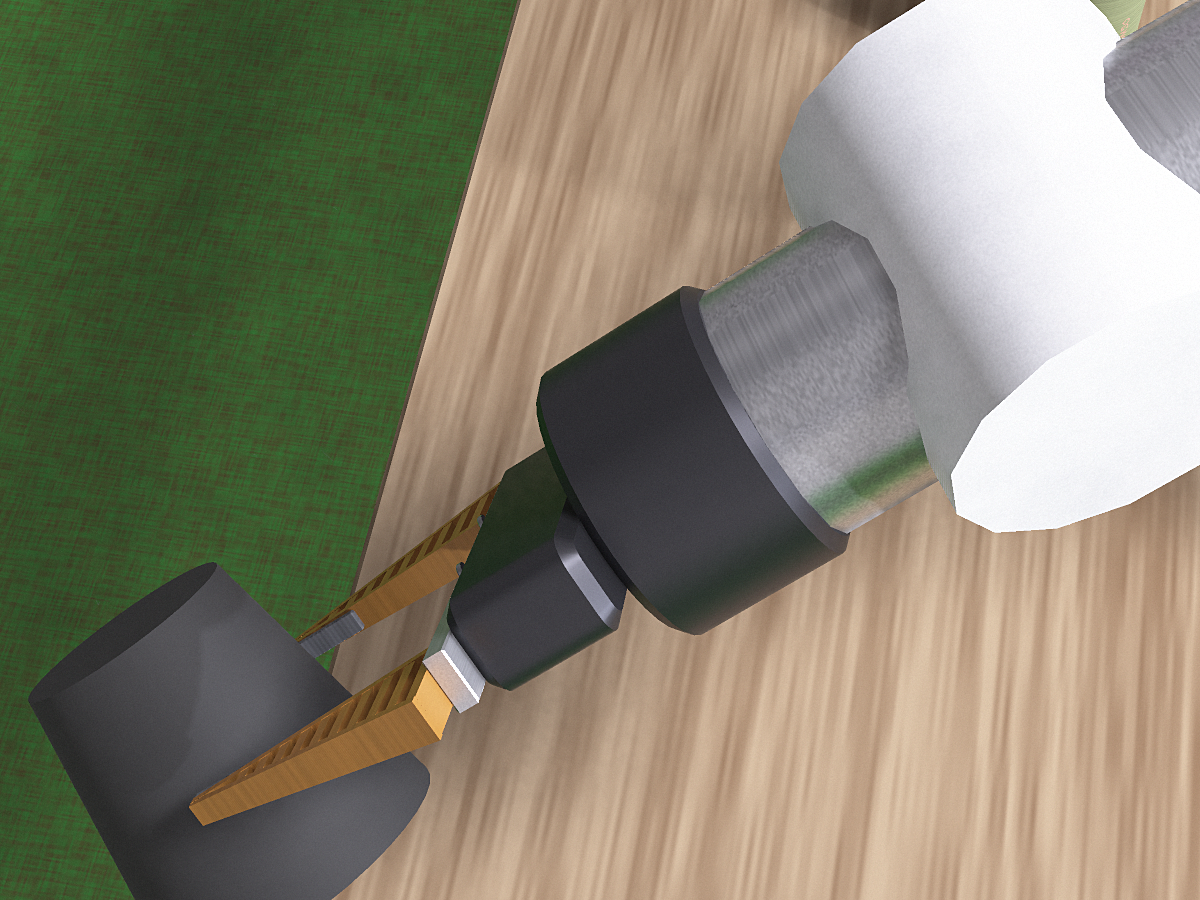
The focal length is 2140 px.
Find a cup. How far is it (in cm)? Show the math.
Pixel: (198, 725)
Edge pixels: (116, 864), (315, 660)
Size in pixels = √((315 − 116)² + (864 − 660)²) = 285 px
True size ≈ 7.0 cm
Distance from the camera = focal length × true size ÷ size in pixels = 2140 × 7.0 ÷ 285 = 52.6 cm
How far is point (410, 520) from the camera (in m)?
0.754
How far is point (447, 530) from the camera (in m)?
0.591
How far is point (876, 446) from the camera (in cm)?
47.7
